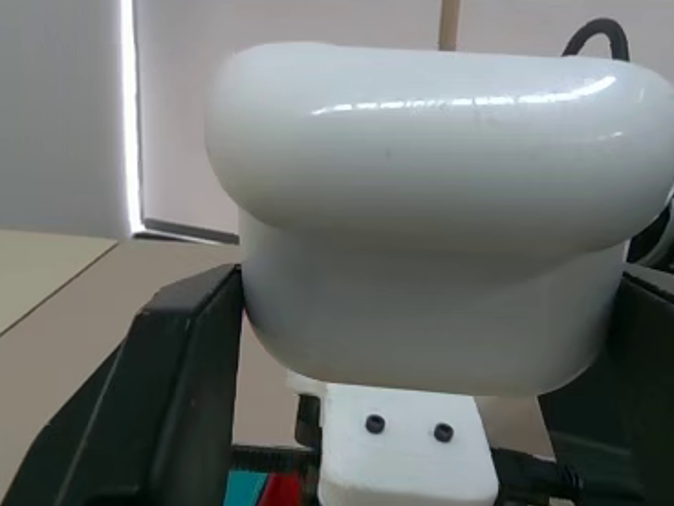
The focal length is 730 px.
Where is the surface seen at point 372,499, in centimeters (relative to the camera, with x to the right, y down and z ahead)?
(0.9, 6.3, 18.5)

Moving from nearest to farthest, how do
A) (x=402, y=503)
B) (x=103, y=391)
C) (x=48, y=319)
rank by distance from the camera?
(x=103, y=391)
(x=402, y=503)
(x=48, y=319)

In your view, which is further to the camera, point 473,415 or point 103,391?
point 473,415

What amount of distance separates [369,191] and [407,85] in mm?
12

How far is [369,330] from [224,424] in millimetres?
22

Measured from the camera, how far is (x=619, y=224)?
7.9 cm

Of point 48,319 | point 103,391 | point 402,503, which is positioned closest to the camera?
point 103,391

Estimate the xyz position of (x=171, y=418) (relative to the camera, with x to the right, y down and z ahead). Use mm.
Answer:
(-15, 15, 66)

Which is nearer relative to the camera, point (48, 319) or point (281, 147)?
point (281, 147)

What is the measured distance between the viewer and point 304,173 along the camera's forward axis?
7.8 cm

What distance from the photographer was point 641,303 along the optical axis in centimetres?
8.5

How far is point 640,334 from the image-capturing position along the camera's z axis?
85mm

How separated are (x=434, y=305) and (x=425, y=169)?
0.021 m

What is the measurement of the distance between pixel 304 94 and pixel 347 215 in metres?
0.014

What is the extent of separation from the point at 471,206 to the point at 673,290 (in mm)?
26

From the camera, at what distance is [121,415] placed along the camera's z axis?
0.066 metres

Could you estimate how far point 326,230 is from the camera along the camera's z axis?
0.084 meters

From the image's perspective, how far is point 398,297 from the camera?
0.092 meters

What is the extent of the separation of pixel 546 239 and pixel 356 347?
1.16 inches

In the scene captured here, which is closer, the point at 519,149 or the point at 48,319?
the point at 519,149

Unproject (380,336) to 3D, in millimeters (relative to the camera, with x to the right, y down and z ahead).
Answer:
(6, 11, 95)

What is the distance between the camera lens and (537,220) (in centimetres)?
7.9

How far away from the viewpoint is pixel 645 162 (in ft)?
0.249
